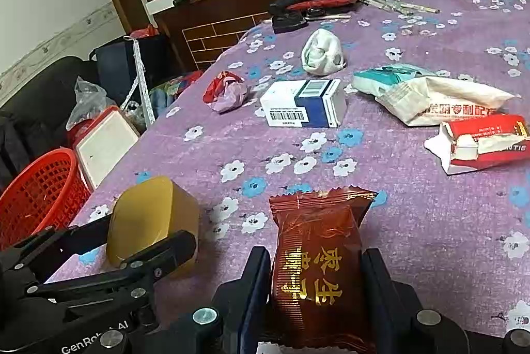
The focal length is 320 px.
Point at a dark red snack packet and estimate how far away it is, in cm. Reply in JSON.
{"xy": [316, 262], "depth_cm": 10.4}
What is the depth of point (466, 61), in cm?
34.9
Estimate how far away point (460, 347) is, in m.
0.061
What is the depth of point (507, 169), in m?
0.211
